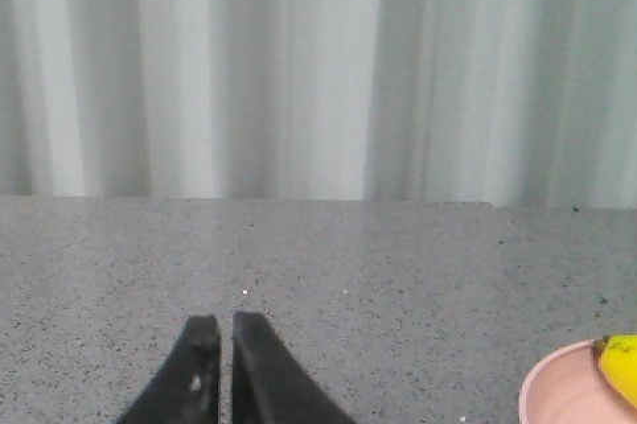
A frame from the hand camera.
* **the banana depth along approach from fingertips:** 18.8 centimeters.
